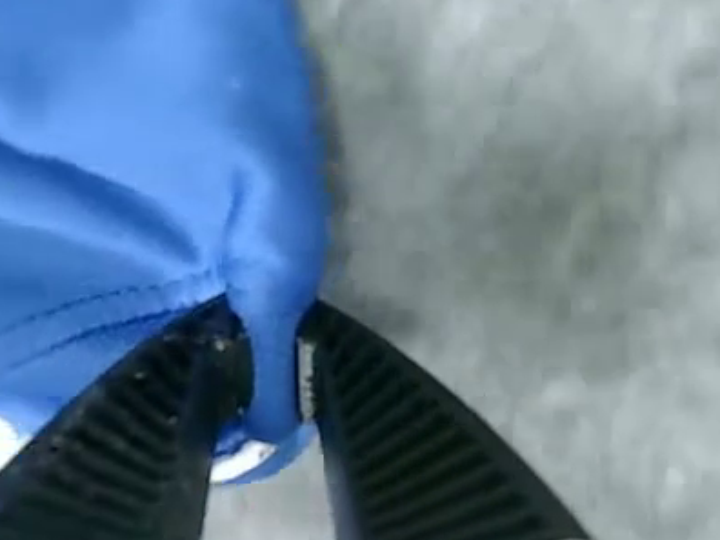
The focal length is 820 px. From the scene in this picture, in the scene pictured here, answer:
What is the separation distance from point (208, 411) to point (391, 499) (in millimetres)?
30

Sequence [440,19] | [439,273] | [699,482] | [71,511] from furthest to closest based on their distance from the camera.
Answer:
[699,482] > [439,273] > [440,19] > [71,511]

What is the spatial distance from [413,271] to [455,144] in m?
0.024

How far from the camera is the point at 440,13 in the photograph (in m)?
0.110

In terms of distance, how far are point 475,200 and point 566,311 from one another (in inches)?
1.07

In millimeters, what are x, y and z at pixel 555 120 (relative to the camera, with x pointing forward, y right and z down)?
(118, 28, -21)

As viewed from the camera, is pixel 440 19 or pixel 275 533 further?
pixel 275 533

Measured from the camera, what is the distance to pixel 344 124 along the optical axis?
0.395 ft

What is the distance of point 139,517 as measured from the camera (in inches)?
3.49

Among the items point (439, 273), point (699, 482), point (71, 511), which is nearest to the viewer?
point (71, 511)

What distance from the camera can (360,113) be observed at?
11.9 cm

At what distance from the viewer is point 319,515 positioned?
177 mm

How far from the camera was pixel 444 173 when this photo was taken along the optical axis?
4.90 inches

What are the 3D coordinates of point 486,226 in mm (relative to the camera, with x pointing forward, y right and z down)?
(130, 20, -7)

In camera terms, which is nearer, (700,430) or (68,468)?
(68,468)

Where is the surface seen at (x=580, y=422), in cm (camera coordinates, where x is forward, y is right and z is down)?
(15.6, 4.0, 2.8)

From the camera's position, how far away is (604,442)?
0.520ft

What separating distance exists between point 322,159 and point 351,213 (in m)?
0.011

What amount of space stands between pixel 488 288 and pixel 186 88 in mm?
60

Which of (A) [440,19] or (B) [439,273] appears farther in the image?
(B) [439,273]

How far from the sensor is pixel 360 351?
0.115m

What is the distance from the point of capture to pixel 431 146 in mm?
122

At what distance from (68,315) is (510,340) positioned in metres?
0.073
